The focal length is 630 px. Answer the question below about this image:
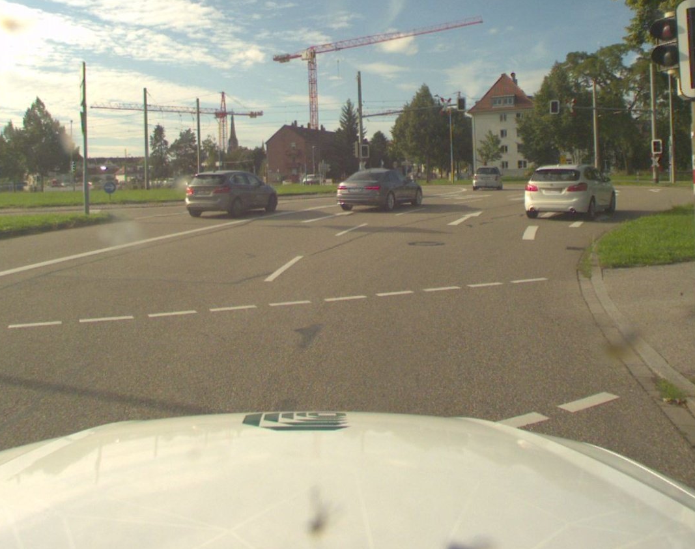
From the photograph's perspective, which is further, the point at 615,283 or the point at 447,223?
the point at 447,223

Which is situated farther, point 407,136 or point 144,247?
point 407,136

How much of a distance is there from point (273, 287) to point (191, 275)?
1.63 m

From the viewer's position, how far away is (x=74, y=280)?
28.9 feet

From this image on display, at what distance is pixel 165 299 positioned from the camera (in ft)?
24.9

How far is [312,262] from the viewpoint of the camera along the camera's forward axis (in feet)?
35.2

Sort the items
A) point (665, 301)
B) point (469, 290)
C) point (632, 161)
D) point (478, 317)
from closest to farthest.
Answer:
1. point (478, 317)
2. point (665, 301)
3. point (469, 290)
4. point (632, 161)

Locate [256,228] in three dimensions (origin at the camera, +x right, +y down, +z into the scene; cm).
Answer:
(-247, -122, 1672)

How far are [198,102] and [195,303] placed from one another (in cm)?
5437

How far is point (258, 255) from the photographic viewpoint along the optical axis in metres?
11.5

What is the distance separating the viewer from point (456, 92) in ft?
150

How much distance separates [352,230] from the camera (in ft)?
52.6

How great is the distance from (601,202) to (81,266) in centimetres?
1472

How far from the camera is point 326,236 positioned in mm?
14664

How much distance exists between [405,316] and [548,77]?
2393 inches

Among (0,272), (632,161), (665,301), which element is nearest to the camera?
(665,301)

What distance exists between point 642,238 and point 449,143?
6554 centimetres

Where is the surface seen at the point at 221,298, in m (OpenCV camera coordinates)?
(-1.55, 0.27, 7.66)

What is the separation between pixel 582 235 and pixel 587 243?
5.23 feet

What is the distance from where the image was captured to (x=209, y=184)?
1974cm

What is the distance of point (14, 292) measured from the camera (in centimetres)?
781

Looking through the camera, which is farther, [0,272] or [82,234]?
[82,234]

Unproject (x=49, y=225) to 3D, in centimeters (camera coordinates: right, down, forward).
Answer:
(-818, -130, 1654)
